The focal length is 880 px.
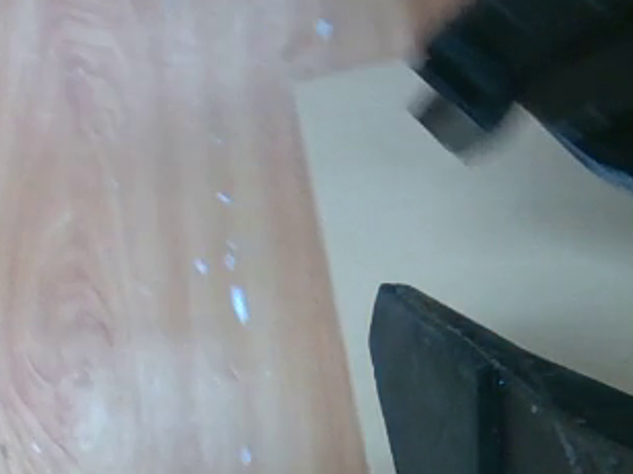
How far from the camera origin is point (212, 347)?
223 millimetres

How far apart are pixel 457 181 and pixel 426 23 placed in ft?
0.124

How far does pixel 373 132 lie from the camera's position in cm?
21.6

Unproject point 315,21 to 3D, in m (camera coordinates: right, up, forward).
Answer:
(-0.001, 0.052, 0.215)

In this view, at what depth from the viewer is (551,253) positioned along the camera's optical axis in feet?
0.704

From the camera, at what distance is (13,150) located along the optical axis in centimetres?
22.4

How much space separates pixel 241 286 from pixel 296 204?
0.97 inches

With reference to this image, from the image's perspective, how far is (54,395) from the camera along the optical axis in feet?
0.748

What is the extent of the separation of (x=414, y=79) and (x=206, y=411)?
0.317 feet

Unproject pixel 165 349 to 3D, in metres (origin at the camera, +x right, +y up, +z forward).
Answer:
(-0.039, -0.029, 0.224)

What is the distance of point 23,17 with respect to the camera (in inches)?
8.70

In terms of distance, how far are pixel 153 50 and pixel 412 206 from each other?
0.075 m

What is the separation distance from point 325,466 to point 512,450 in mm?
131

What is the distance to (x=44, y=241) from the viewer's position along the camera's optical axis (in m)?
0.225

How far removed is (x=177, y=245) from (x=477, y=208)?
72 mm

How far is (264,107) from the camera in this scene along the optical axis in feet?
0.714

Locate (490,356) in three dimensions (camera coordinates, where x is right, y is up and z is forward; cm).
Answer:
(2.0, -1.4, 11.0)

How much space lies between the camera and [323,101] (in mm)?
217
